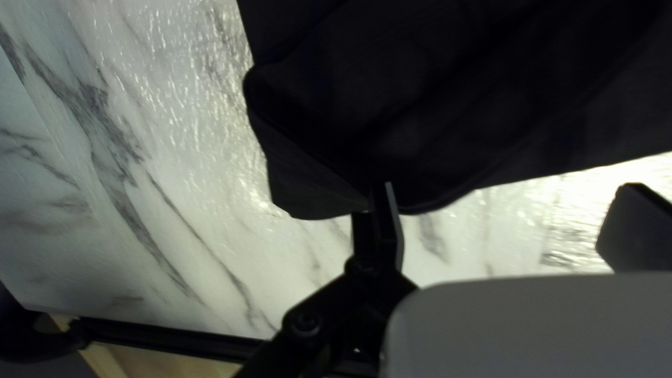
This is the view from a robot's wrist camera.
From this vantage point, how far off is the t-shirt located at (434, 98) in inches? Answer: 7.1
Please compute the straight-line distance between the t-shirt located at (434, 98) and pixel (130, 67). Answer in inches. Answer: 6.5
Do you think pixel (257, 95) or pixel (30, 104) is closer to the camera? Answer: pixel (257, 95)
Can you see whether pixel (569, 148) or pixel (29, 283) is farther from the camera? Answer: pixel (29, 283)
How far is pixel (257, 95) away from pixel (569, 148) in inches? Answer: 6.0
